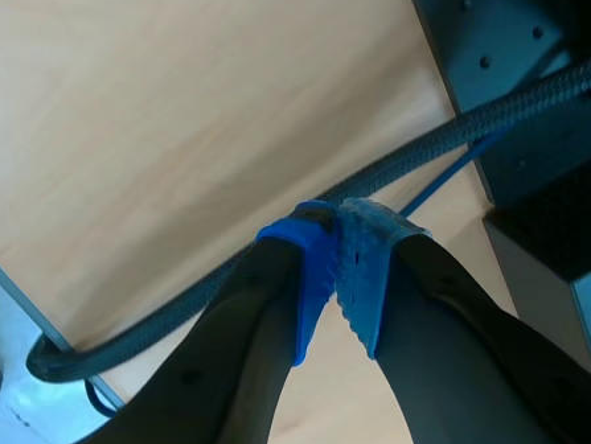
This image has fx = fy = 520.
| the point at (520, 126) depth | 11 in |
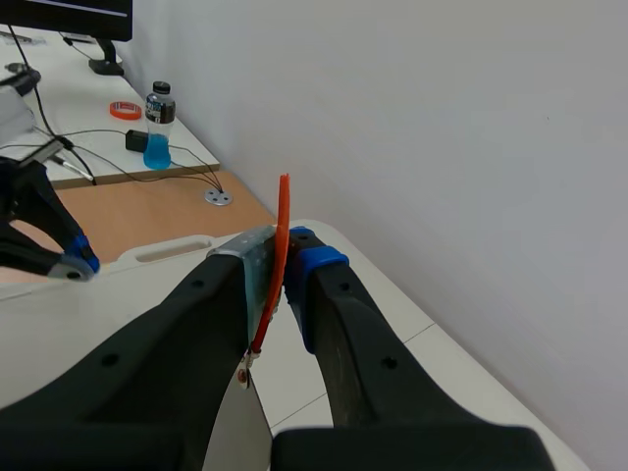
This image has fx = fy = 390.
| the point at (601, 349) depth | 21 in |
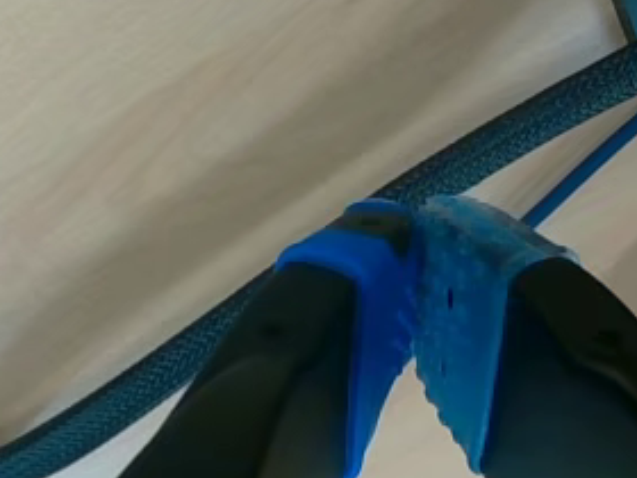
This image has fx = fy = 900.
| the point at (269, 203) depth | 11 in |
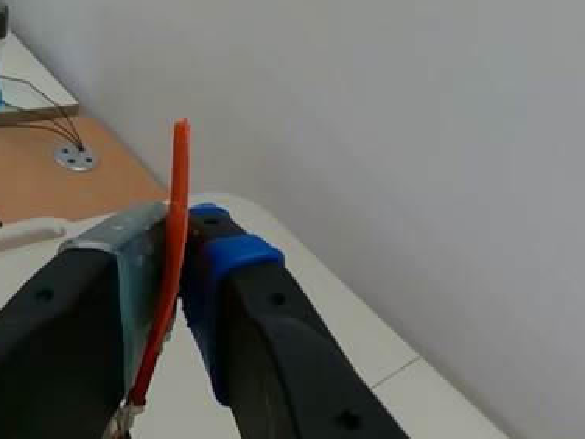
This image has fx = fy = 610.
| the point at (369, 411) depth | 3 in |
